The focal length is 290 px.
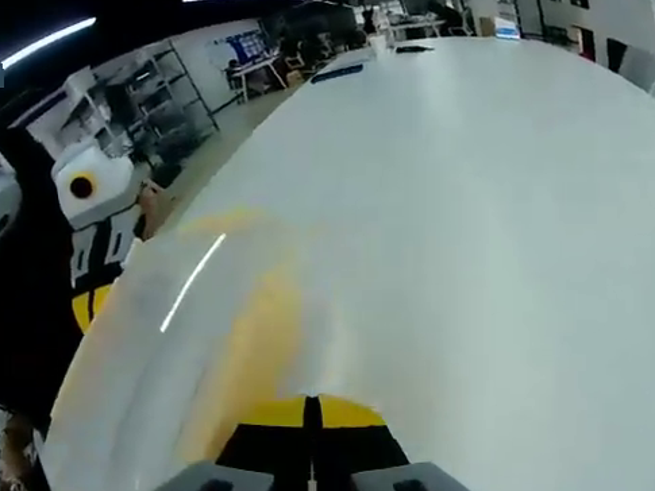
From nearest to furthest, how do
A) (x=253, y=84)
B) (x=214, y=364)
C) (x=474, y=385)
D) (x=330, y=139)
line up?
(x=474, y=385) < (x=214, y=364) < (x=330, y=139) < (x=253, y=84)

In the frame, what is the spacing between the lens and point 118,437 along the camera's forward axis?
15.6cm

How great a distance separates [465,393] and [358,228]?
0.16m

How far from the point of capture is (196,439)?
147 mm

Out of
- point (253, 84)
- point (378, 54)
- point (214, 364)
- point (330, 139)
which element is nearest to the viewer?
point (214, 364)

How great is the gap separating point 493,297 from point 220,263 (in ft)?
0.81

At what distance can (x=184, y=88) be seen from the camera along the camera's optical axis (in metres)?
3.92

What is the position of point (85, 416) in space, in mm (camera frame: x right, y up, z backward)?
(-262, -178, -181)

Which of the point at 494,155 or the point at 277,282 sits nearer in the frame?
the point at 277,282

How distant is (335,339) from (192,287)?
0.555 ft

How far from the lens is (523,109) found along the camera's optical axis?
332mm

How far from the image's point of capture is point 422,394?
0.13 metres

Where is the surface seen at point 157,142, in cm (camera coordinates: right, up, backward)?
(-261.2, 169.6, -368.5)

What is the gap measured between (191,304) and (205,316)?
0.104 feet

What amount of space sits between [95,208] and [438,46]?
4.267 ft

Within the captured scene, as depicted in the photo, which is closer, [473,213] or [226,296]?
[473,213]

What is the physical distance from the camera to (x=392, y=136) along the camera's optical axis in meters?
0.36

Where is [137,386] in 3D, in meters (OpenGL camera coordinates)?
(-0.174, -0.125, -0.193)

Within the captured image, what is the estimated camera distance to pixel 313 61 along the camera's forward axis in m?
4.88

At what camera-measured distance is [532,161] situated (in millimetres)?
241

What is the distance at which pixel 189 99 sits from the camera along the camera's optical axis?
405.0 cm

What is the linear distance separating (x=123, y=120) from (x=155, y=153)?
0.79m

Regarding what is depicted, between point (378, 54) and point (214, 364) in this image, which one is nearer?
point (214, 364)
